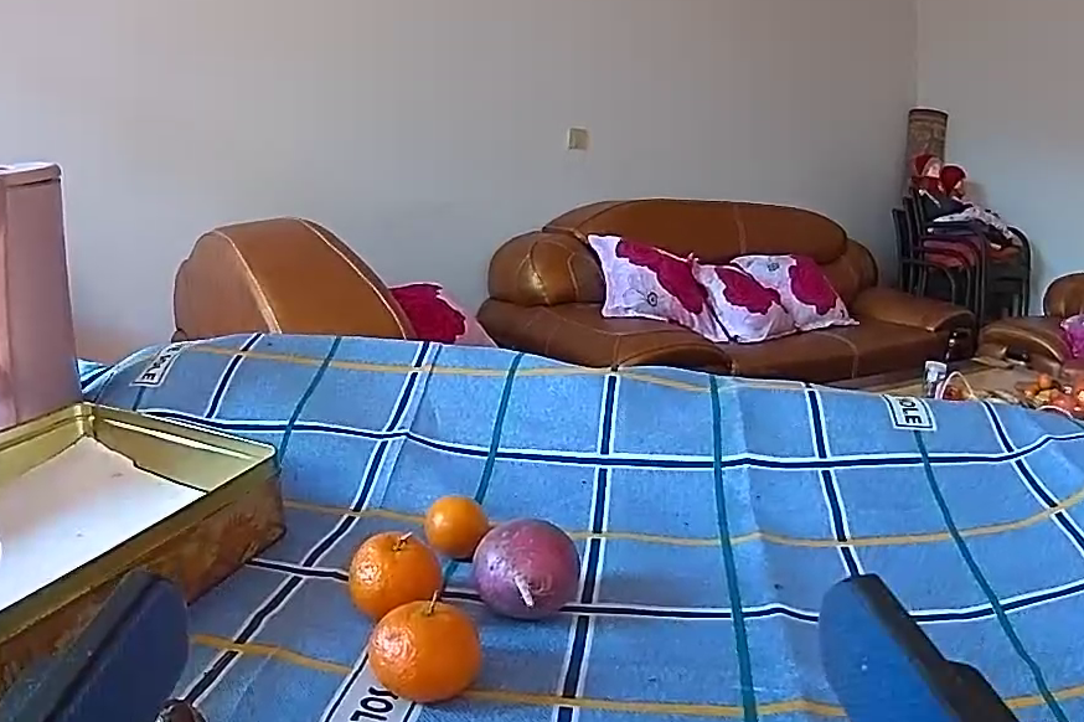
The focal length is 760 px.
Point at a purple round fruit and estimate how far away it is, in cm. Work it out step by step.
Position in the image: (525, 570)
Opposite edges: (471, 570), (582, 570)
Apparent size = 582 − 471 = 111 px
Physical size ≈ 5.3 cm
Distance = focal length × physical size / apparent size = 760 × 5.3 / 111 = 36.3 cm
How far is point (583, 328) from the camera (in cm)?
247.0
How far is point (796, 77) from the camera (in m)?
3.562
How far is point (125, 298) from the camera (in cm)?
242.2
